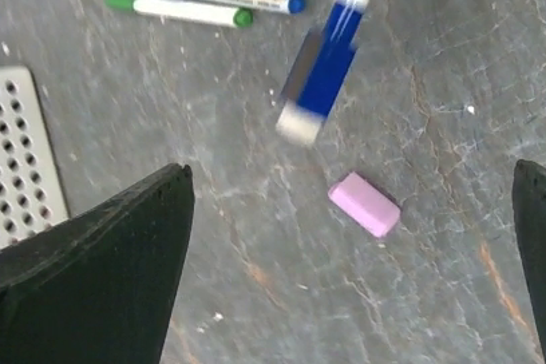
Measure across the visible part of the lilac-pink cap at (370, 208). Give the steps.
Physical size ≈ 4.1 cm
Edges: (338, 183), (392, 226)
Size in pixels = √((392 − 338)² + (226 − 183)²) = 69 px
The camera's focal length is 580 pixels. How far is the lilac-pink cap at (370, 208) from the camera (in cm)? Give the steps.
Distance = focal length × physical size ÷ size in pixels = 580 × 4.1 ÷ 69 = 34.5 cm
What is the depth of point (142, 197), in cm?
11.6
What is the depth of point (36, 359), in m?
0.077
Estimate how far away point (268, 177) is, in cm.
39.4
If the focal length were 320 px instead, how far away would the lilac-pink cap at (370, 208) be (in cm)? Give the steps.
Distance = focal length × physical size ÷ size in pixels = 320 × 4.1 ÷ 69 = 19.0 cm
